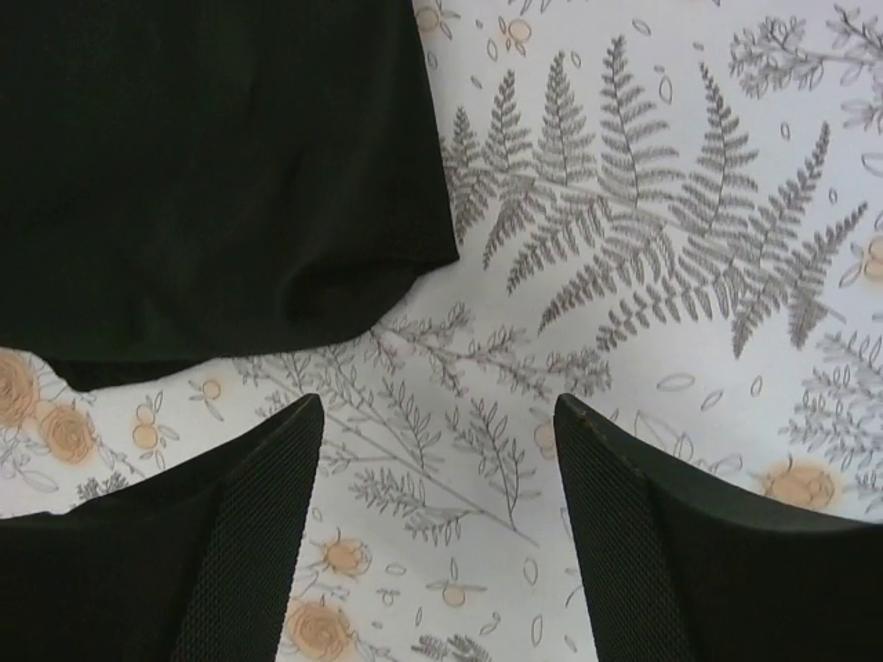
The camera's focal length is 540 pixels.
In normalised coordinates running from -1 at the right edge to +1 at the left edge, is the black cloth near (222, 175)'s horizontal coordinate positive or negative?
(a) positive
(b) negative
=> a
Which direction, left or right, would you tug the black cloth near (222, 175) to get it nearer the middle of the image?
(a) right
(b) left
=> a
